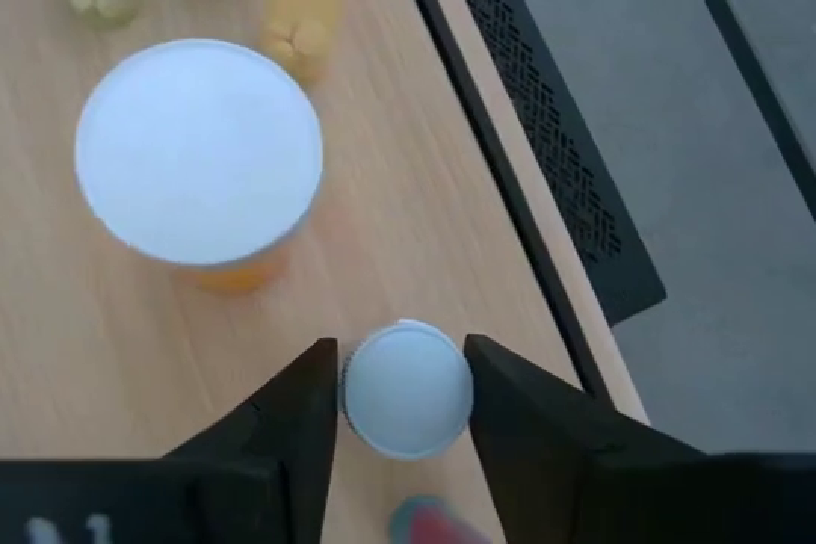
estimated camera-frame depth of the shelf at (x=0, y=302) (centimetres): 14.0
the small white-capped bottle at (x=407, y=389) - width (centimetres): 2.6
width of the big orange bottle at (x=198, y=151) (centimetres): 4.4
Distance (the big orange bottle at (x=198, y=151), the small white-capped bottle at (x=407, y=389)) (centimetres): 6.0
